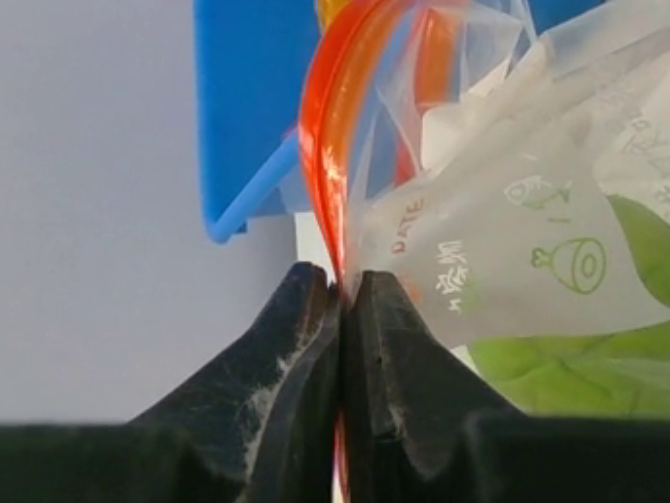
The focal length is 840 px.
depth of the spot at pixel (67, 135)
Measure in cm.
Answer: 79.2 cm from the camera.
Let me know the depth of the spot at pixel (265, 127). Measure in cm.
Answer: Roughly 70.2 cm from the viewpoint.
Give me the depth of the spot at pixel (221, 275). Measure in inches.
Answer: That's 32.8 in.
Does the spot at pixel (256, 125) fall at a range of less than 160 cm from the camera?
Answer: Yes
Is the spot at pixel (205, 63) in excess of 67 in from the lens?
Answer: No
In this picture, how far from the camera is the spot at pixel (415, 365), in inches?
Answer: Looks like 3.9 in.
